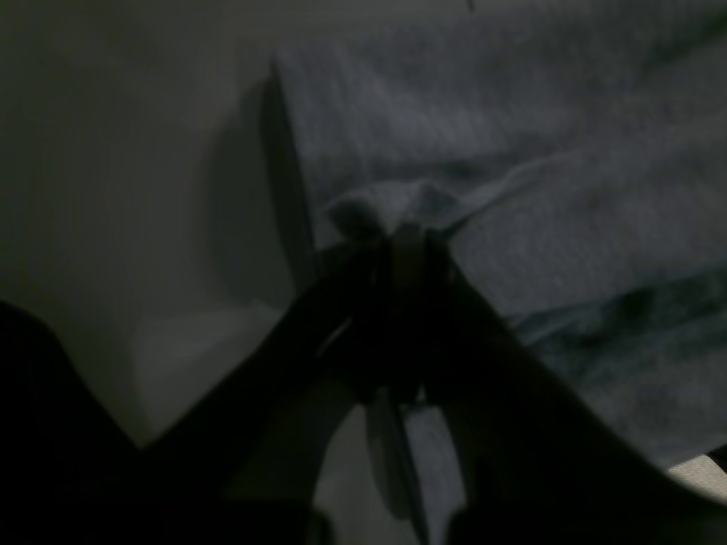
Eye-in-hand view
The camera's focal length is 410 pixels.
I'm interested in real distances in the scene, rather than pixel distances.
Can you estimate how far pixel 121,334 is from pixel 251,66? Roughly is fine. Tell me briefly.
Somewhere around 4 in.
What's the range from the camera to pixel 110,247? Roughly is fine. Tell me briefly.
The camera is 6 in from pixel 110,247.
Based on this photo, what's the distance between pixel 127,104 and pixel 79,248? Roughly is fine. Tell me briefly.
Somewhere around 2 in.
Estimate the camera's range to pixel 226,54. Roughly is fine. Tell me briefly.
Roughly 5 in from the viewpoint.
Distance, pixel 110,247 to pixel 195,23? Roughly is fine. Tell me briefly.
3 in
